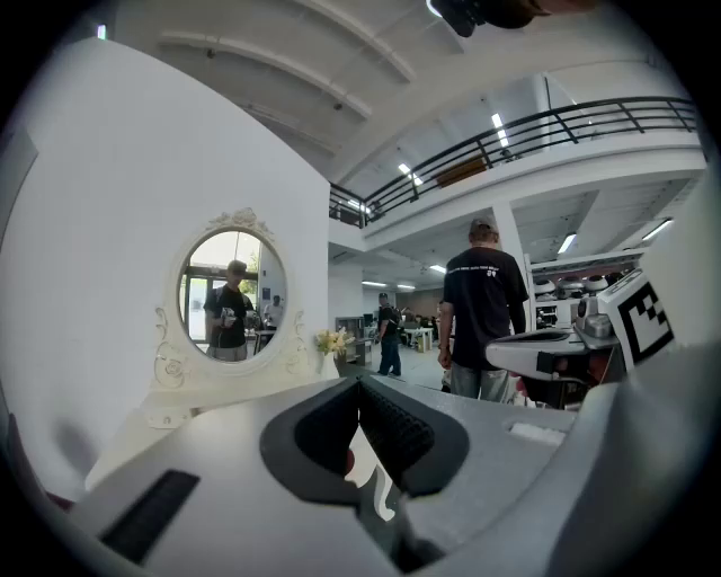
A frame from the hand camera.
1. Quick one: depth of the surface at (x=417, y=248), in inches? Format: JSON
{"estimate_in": 143.0}
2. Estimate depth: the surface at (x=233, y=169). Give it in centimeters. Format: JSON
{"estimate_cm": 59.1}
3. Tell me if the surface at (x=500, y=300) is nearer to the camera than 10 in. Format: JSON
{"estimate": false}
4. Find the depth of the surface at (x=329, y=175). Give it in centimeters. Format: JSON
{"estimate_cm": 438.3}
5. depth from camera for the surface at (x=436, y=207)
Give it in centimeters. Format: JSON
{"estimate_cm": 223.2}
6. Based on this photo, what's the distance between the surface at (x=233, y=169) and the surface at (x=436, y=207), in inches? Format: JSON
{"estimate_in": 96.4}
